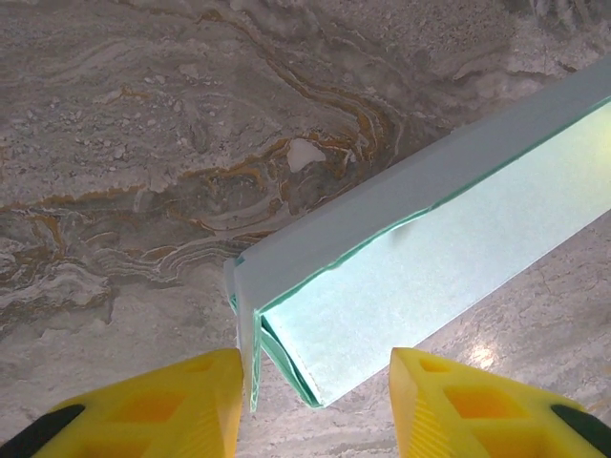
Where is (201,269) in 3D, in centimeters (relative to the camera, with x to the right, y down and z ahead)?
(-5.7, 2.1, 19.9)

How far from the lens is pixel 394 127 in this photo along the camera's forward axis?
0.22 metres

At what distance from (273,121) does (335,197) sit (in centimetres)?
5.5

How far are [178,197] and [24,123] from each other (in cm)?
8.2

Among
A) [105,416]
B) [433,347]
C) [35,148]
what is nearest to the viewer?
[105,416]

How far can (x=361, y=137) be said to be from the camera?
0.720 feet

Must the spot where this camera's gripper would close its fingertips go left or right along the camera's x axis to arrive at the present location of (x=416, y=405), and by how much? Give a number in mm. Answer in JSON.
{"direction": "right", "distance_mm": 19}

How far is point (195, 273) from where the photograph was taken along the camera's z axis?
0.20 metres

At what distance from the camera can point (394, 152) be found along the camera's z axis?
0.22 meters

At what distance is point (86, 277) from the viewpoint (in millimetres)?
187

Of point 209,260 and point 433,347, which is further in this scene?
point 433,347

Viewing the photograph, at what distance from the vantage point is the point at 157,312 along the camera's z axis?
0.634ft

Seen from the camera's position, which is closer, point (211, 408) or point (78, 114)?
point (211, 408)

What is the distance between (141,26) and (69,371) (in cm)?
18.2

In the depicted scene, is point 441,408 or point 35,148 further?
point 35,148

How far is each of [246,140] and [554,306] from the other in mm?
220

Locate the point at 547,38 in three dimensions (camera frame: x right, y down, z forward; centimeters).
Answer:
(15.9, -12.8, 24.8)

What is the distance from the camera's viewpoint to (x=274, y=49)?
0.693ft

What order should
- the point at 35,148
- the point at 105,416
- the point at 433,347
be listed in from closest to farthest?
1. the point at 105,416
2. the point at 35,148
3. the point at 433,347

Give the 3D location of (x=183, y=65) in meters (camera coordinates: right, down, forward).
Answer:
(-0.068, -0.089, 0.201)

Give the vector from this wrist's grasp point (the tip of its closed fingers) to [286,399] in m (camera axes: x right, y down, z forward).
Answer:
(-0.014, 0.058, 0.112)

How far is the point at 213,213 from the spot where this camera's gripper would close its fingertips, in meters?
0.13

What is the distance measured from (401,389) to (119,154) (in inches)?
7.02

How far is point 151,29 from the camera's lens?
19.8 cm

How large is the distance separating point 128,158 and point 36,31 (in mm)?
77

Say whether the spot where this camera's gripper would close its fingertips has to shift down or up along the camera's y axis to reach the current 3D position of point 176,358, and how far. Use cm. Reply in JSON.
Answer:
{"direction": "down", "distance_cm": 3.2}

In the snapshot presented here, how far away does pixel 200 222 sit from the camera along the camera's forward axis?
200mm
